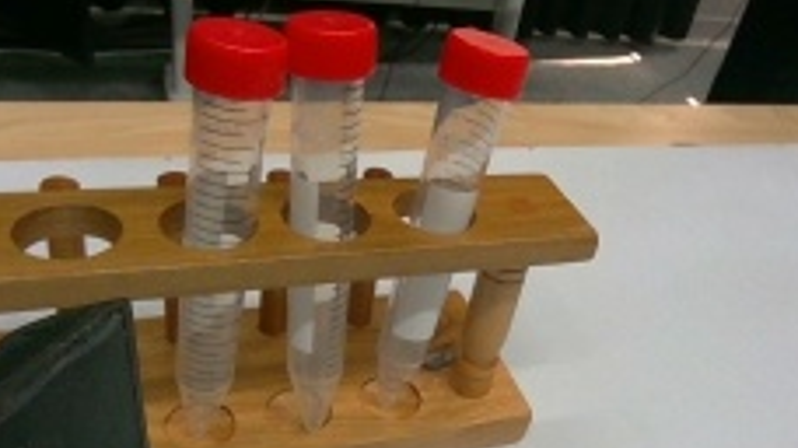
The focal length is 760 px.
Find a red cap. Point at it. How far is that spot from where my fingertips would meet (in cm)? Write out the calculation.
Where the fingertips would meet: pixel (509, 352), depth ≈ 11.4 cm
Red cap: pixel (236, 47), depth ≈ 15.3 cm
Ahead = object depth - fingertip depth = 15.3 - 11.4 = 3.9 cm
Right of the fingertips ≈ -5.2 cm
Down from the fingertips ≈ -5.9 cm
Distance = √(ahead² + right² + down²) = √(3.9² + (-5.2)² + (-5.9)²) = 8.8 cm
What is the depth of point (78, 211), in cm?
17.9
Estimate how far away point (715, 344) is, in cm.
32.9
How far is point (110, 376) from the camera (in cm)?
7.8
